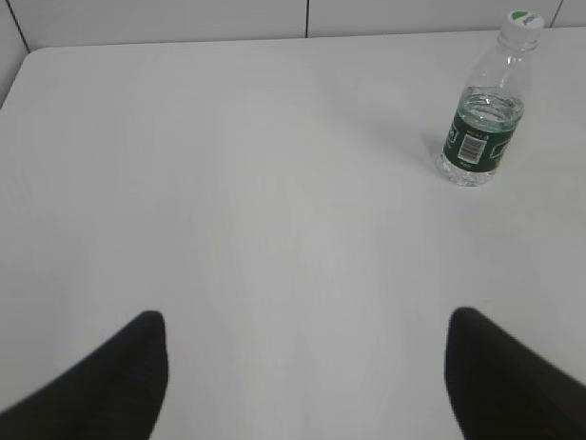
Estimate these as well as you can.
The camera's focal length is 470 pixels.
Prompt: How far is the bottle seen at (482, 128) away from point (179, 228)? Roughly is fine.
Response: 12 inches

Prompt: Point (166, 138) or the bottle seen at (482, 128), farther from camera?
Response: point (166, 138)

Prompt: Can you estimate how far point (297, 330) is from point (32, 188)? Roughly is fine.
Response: 12 inches

